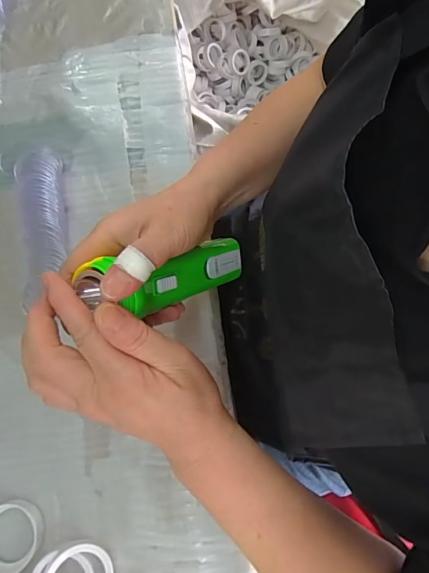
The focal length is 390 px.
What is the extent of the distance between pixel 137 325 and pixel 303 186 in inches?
5.15

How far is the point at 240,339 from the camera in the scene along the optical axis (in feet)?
1.462

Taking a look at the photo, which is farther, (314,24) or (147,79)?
(314,24)

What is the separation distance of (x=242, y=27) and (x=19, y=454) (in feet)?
2.879

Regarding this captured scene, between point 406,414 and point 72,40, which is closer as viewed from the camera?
point 406,414

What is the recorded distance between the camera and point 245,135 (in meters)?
0.327

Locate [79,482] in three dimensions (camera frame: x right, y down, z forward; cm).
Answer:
(-11.4, 16.6, 36.0)

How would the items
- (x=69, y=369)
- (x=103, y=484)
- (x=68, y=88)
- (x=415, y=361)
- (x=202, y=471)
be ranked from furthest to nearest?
(x=68, y=88) > (x=103, y=484) > (x=202, y=471) > (x=69, y=369) > (x=415, y=361)

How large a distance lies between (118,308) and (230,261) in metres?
0.146

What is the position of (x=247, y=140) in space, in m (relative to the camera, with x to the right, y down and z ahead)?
(0.030, -0.128, 0.325)

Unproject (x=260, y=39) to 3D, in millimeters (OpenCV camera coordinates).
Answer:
(108, -568, 831)

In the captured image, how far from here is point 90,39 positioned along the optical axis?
1.410ft

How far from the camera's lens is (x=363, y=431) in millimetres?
199

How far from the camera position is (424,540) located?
196 millimetres

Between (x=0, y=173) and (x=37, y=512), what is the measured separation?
12.54 inches

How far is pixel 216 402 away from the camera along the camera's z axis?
0.269 m

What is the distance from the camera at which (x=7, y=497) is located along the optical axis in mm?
356

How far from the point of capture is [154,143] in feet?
1.350

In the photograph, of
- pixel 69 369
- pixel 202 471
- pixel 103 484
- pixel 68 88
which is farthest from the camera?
pixel 68 88

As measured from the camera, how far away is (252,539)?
26.8cm

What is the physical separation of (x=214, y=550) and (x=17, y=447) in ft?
0.623

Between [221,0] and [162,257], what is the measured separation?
67.3cm

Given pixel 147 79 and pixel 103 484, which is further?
pixel 147 79
